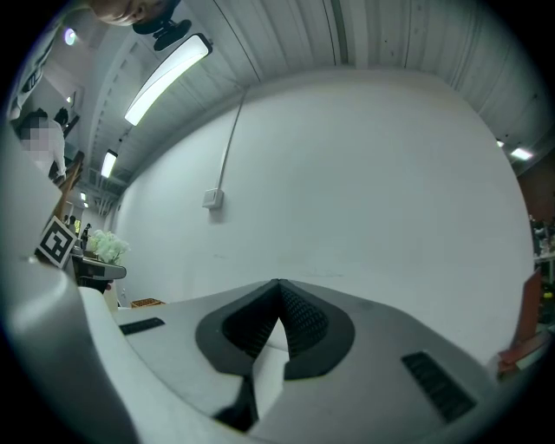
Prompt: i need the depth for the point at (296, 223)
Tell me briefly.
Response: It's roughly 45.9 cm from the lens.

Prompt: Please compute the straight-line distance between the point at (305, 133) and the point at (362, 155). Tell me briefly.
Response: Looks like 28.3 cm.

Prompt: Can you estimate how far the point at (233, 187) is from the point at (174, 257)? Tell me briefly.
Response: About 54.8 cm apart.

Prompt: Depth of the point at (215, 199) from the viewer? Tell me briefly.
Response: The camera is 57.0 cm from the point at (215, 199).

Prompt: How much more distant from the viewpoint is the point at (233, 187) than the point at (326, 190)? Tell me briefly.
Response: 15.5 cm farther.

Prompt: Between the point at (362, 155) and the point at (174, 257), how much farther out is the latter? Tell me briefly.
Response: By about 20.3 cm.

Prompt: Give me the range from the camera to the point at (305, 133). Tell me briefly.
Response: Its depth is about 55.8 cm.

